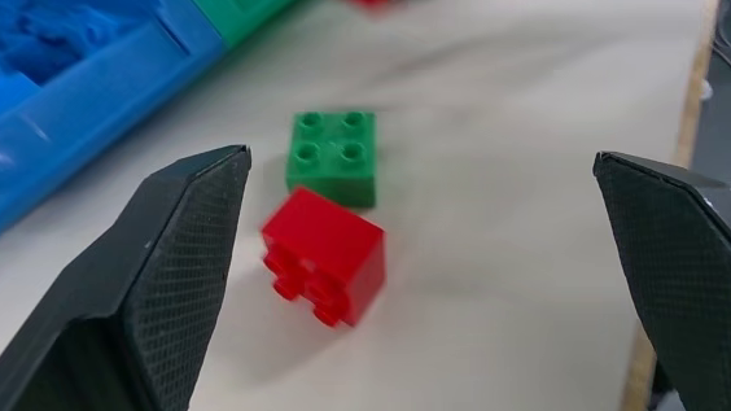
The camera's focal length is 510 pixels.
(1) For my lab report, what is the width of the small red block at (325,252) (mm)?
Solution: About 41 mm
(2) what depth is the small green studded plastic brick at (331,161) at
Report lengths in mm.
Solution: About 189 mm
